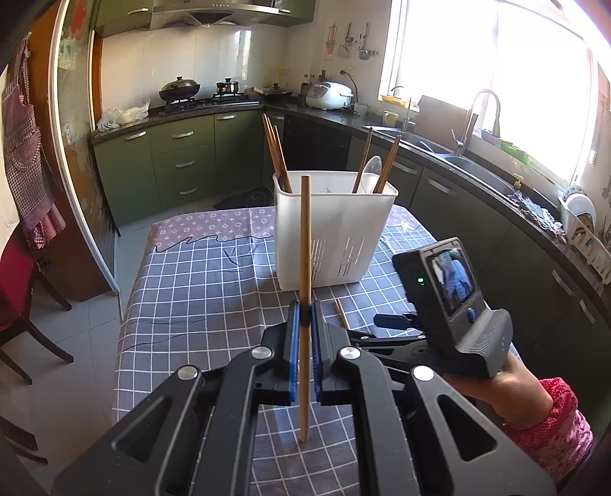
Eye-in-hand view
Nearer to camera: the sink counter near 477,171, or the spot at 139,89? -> The sink counter near 477,171
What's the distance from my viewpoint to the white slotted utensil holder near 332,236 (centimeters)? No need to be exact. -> 28cm
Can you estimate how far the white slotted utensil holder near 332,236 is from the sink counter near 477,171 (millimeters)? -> 1095mm
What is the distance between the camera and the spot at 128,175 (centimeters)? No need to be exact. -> 121cm
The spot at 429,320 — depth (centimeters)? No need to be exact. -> 15cm
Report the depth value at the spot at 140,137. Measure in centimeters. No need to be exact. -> 111cm
